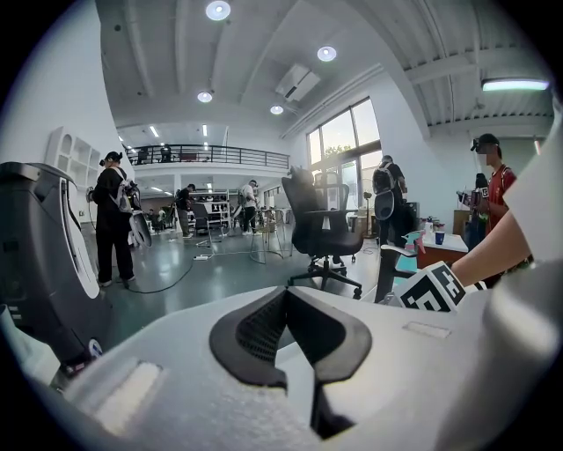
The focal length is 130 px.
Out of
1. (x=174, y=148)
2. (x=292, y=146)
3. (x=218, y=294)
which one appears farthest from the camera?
(x=292, y=146)

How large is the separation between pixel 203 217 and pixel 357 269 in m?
2.904

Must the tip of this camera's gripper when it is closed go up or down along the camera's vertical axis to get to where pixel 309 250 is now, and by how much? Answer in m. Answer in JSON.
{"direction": "down", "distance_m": 0.155}

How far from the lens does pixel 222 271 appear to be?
5.027 feet

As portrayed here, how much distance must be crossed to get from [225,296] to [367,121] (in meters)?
5.560

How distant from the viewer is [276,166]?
6.072 metres

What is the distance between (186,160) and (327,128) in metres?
5.946

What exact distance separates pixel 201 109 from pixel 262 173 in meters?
3.947

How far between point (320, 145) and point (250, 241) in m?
4.887

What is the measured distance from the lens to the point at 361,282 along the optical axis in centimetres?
120.7

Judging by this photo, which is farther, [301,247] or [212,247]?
[212,247]

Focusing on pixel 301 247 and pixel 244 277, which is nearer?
pixel 301 247

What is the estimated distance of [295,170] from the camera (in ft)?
3.859

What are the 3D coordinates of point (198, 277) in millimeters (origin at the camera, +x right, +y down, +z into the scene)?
(-993, 640, 1347)

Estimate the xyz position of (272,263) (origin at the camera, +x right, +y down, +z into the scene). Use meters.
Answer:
(-0.147, 0.574, 1.801)

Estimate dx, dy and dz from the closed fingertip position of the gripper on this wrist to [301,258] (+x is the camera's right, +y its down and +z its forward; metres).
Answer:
(0.268, 0.481, 1.821)

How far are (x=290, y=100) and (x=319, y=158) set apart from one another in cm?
264.1

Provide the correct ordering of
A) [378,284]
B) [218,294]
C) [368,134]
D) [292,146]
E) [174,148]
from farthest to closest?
[292,146]
[174,148]
[368,134]
[218,294]
[378,284]

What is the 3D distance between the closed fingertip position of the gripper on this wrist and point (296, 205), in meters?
1.046

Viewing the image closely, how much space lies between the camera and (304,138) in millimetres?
5561

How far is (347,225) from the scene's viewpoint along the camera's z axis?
57.51 inches

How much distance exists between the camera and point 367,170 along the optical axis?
371.2cm

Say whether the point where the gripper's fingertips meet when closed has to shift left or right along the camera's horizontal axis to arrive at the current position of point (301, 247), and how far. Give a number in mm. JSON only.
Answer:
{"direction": "right", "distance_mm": 146}

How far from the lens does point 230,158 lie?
16.322 feet

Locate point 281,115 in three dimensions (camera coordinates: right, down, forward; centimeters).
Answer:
(-4.2, -528.4, 551.8)

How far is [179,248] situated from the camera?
2.408 meters

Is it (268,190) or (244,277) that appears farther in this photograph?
(268,190)
